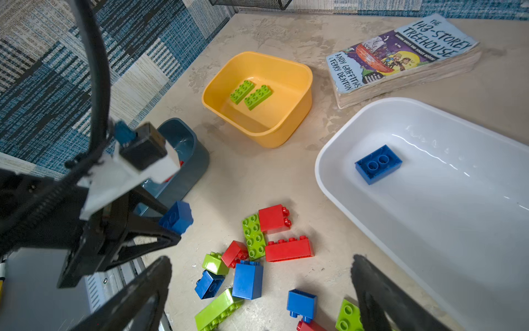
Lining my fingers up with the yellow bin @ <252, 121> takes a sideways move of 2.5 centimetres to the left.
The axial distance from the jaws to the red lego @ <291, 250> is 12.1 centimetres.
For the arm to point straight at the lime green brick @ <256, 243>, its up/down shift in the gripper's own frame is 15.5 centimetres down.
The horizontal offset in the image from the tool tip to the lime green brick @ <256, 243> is 1.0 centimetres to the left.
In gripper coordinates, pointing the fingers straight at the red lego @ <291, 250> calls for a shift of 4.0 centimetres to the right and 12.9 centimetres down.
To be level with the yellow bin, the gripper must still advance 37.2 centimetres.
